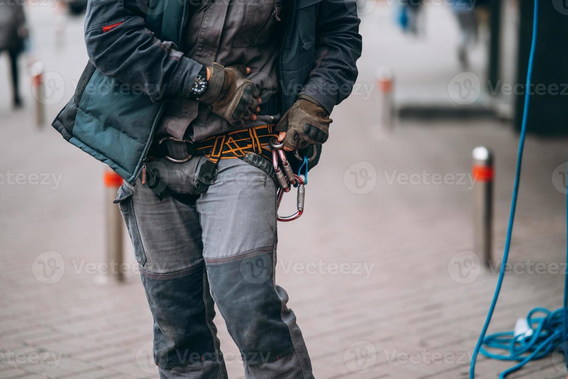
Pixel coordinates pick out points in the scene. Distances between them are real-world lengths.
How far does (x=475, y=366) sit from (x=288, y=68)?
1.98 m

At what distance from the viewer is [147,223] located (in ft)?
8.04

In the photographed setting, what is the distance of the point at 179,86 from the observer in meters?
2.20

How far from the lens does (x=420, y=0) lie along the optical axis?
17.8 metres

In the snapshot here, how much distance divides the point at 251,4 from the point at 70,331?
260 centimetres

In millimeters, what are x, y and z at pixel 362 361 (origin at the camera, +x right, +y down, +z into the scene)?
(411, 899, 3611)

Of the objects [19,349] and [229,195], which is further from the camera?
[19,349]

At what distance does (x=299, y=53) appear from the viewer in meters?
2.40

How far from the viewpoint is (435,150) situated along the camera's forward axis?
9464 millimetres

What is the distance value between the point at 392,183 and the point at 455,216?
1.39m

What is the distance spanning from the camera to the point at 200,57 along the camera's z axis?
2330 mm

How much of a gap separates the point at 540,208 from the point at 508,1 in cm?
713

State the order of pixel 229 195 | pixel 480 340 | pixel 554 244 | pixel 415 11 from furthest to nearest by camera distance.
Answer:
pixel 415 11 > pixel 554 244 > pixel 480 340 > pixel 229 195

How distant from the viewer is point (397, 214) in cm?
665

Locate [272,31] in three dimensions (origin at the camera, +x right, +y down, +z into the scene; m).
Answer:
(-0.04, -0.55, 2.42)

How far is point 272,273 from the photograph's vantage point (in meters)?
2.23

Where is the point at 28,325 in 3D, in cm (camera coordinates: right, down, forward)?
(-154, 82, 418)

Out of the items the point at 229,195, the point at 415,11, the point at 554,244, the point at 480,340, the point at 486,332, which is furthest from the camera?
the point at 415,11

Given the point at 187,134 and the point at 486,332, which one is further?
the point at 486,332

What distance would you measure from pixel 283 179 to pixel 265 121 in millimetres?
210

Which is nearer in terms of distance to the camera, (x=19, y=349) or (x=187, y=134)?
(x=187, y=134)

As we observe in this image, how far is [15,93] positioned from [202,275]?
10282mm

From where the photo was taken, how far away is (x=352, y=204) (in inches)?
276
